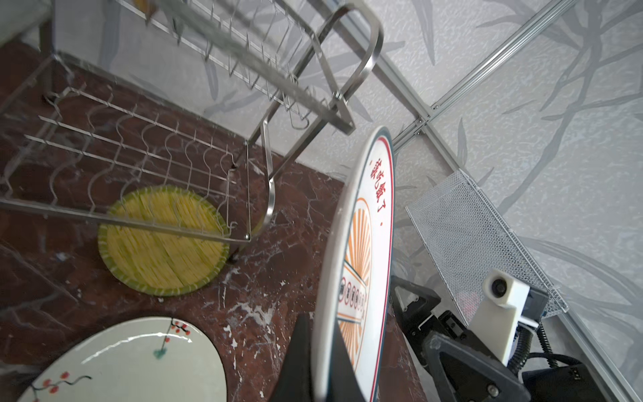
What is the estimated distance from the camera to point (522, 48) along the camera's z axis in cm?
65.4

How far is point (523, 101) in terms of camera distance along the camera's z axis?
628mm

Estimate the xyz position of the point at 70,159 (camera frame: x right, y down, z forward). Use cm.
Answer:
(-38.4, -5.9, 34.6)

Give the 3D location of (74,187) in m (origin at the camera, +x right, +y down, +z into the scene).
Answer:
(-0.362, -0.018, 0.331)

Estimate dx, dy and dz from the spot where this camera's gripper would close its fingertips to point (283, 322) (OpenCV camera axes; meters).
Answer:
(-0.070, 0.172, 0.344)

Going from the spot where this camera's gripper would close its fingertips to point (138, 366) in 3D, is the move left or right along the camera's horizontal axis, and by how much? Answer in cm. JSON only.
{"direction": "left", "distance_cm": 22.2}

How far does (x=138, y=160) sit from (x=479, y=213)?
2.657 ft

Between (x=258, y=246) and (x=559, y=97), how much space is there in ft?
2.715

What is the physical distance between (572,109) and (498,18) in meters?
0.290

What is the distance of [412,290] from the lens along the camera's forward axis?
295 mm

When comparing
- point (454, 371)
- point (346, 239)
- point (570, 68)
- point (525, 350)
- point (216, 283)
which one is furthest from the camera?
point (570, 68)

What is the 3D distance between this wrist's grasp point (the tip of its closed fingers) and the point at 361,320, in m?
0.085

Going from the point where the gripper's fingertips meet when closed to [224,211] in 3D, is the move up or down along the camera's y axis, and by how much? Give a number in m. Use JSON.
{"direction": "up", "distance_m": 0.028}

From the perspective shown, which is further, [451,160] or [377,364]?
[451,160]

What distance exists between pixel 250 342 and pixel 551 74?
3.058 ft

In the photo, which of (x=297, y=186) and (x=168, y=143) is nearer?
(x=168, y=143)

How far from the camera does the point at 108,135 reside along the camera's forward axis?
15.76 inches

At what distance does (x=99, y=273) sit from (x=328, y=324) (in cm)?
38.5

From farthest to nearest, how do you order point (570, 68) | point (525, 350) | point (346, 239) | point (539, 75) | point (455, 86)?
point (455, 86)
point (539, 75)
point (570, 68)
point (525, 350)
point (346, 239)

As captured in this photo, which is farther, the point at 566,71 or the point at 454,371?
the point at 566,71

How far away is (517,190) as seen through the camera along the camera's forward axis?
59.8 cm

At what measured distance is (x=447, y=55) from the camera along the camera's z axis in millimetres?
654

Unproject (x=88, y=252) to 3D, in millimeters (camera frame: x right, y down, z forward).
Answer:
(-315, 66, 306)

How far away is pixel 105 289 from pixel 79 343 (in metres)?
0.065

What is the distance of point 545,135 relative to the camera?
580mm

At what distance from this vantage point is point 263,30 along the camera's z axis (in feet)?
1.647

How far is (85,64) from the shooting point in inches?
17.27
